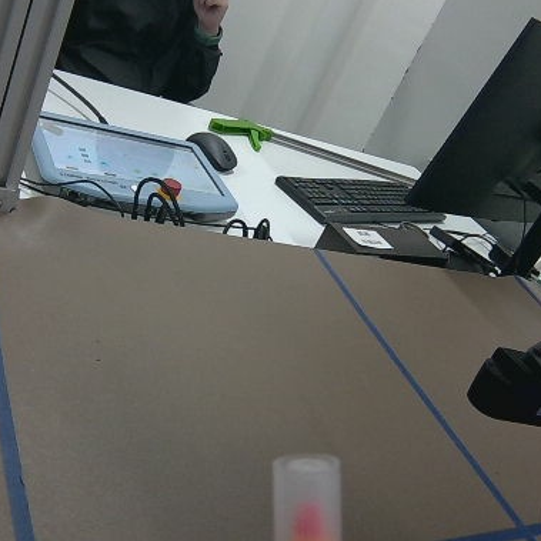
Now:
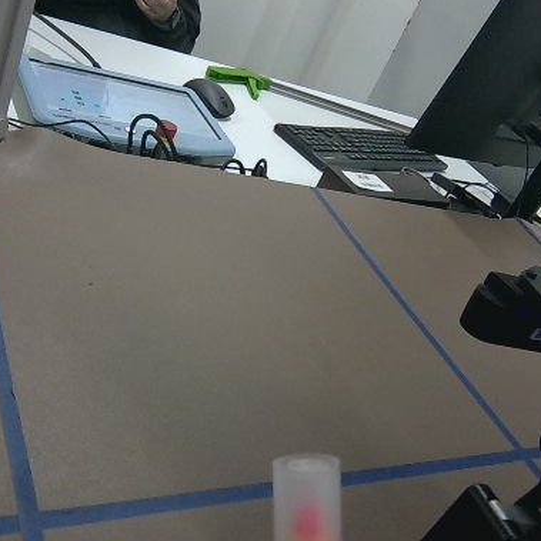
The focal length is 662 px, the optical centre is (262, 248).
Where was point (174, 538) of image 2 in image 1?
out of view
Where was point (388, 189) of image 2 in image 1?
[388, 245]
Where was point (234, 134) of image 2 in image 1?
[236, 189]
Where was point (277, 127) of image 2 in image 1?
[278, 180]
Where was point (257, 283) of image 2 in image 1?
[261, 354]
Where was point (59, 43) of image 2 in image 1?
[67, 98]
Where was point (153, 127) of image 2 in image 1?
[158, 189]
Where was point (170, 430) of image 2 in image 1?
[176, 516]
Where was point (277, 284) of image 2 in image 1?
[280, 355]
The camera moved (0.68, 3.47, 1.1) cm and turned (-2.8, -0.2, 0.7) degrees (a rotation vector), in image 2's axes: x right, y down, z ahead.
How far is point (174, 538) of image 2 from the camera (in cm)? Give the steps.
Same point in image 1: out of view, so can't triangulate
Depth ≈ 35.1 cm
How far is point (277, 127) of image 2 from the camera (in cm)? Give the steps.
Same point in image 1: (278, 180)
Lens distortion: small
With the camera's turn undone = (278, 180) rotated by (2.8, 0.2, -0.7) degrees = (279, 147)
Shift in y = 147 − 127 = 20 px
Pixels from centre = 147 − 248 = -101 px
Depth = (focal length × move down − pixels from centre × move ahead) ÷ shift = (662 × 3.47 − (-101) × 1.1) ÷ 20 = (2297.14 − (-111.1)) ÷ 20 = 2408.24 ÷ 20 = 120.4 cm
